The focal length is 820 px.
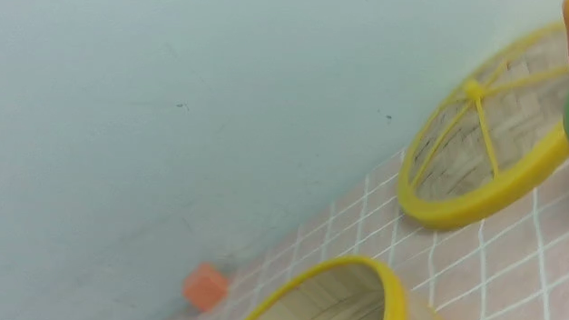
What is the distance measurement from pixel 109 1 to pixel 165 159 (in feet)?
0.553

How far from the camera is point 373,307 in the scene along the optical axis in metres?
0.565

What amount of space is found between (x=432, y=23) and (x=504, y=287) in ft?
1.044

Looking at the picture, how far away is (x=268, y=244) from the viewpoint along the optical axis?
0.896 metres

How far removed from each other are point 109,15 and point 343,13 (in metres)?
0.208

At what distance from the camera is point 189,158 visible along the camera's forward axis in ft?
2.808

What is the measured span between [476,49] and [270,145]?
22.6cm

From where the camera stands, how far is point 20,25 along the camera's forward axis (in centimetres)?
78.1

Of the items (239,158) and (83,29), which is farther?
(239,158)

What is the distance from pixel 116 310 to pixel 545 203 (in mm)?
571

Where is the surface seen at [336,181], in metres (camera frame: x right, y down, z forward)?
(0.054, 0.022, 0.861)

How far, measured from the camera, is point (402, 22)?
2.520ft

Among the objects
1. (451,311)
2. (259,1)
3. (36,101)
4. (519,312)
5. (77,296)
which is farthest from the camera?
(77,296)

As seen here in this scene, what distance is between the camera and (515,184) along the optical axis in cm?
58.6

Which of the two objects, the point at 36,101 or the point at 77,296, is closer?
the point at 36,101

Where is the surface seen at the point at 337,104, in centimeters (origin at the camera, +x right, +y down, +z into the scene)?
(5.2, -5.5, 81.8)

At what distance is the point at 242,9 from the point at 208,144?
148 millimetres

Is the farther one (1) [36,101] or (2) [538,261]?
(1) [36,101]

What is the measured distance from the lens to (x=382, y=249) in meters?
0.692

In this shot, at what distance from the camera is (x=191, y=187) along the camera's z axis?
0.876 m

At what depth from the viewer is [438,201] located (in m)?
0.646

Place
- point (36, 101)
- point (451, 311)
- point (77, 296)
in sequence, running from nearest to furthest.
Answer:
point (451, 311)
point (36, 101)
point (77, 296)

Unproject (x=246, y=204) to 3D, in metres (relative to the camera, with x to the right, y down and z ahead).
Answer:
(-0.040, 0.047, 0.885)
